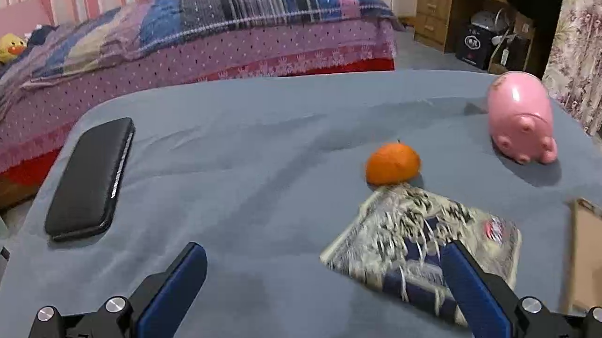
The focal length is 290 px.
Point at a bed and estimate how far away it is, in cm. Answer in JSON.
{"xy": [182, 36], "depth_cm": 82.4}
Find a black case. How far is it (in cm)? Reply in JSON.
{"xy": [90, 177], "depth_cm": 20.7}
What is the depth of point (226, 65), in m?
0.952
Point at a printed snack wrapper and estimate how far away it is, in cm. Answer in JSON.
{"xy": [421, 241], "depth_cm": 17.4}
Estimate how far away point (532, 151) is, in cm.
22.8
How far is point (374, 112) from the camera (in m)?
0.290
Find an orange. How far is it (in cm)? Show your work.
Pixel: (393, 162)
Edge pixels: (366, 166), (420, 160)
Apparent span = sqrt((420 - 366)^2 + (166 - 160)^2) = 54 px
Real span ≈ 4.4 cm
Depth = focal length * real span / apparent span = 290 * 4.4 / 54 = 23.6 cm
